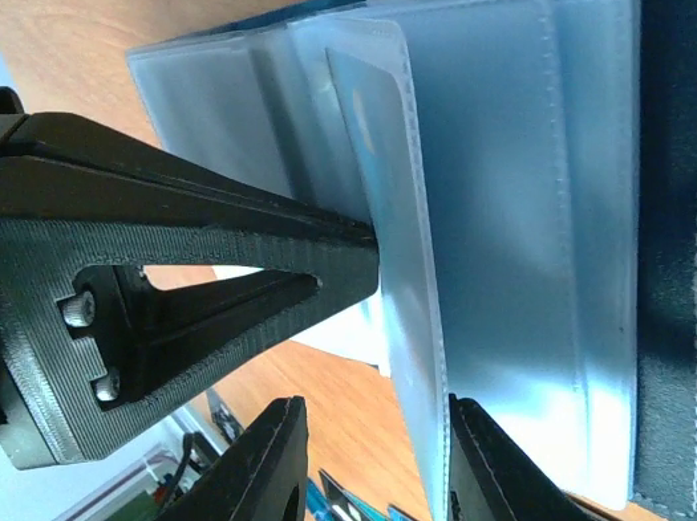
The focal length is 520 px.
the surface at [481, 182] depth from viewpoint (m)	0.09
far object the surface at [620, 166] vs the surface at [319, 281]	surface at [319, 281]
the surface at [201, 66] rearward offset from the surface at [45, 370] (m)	0.03
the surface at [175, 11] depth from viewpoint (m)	0.15
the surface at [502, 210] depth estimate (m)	0.09
